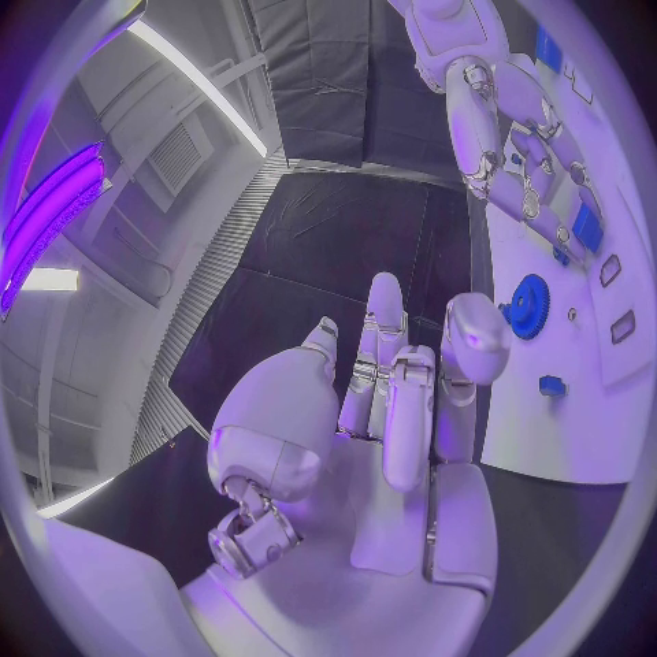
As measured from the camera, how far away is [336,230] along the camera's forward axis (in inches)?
37.30

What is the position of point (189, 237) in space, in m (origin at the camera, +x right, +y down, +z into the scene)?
(-1.266, -0.660, 1.300)

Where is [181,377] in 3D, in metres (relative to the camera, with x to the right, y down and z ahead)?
(-0.865, 0.217, 0.854)

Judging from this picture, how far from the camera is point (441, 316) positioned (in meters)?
0.690

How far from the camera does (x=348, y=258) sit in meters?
0.876

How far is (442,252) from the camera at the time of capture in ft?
2.532

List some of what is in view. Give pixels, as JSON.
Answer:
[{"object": "blue gear", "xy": [526, 303]}]

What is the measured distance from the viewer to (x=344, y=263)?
2.857ft

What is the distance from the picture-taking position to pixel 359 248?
0.878 m

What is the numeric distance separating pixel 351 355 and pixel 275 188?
1175 millimetres

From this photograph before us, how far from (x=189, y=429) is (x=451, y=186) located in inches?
69.12

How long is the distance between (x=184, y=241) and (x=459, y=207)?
6.885ft

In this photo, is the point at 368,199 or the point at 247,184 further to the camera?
the point at 247,184

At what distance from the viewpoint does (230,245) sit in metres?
1.168

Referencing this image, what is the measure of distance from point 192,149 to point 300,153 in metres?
1.348

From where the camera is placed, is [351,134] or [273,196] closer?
[351,134]

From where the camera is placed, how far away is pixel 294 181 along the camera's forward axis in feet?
3.900
